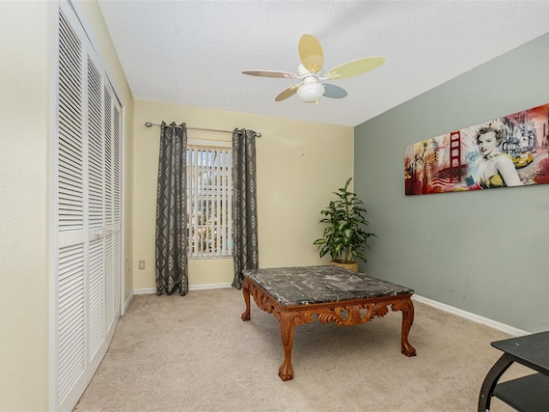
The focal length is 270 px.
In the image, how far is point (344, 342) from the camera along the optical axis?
88.9 inches

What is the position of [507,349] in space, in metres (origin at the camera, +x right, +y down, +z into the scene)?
(0.90, 0.56, 1.10)

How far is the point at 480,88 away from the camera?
2.78 metres

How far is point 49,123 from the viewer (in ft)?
3.53

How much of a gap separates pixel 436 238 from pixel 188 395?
116 inches

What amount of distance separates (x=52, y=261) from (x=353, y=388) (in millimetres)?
1735

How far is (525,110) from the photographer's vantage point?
2.45 metres

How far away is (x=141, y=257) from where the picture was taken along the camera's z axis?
3511mm

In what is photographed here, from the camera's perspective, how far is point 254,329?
2.46 meters

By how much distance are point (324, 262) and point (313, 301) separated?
2.72 metres

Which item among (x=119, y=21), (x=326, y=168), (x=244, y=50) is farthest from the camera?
(x=326, y=168)

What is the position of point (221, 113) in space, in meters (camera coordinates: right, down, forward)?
(-0.77, -1.33, 3.90)

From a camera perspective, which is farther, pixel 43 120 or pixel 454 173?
pixel 454 173

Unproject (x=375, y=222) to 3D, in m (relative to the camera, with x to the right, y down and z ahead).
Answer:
(1.50, 0.24, 4.16)

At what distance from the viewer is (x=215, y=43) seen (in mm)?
2352

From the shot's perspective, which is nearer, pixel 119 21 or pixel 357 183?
pixel 119 21

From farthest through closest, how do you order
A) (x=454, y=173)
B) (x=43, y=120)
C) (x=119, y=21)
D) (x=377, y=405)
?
(x=454, y=173) > (x=119, y=21) > (x=377, y=405) > (x=43, y=120)

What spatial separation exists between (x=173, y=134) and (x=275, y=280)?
2.41 m

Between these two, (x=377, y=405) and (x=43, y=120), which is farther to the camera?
(x=377, y=405)

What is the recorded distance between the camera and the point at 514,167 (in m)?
2.50

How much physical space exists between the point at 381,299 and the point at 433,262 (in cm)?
163

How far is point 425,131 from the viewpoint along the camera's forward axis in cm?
336

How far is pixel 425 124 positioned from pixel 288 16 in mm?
2184
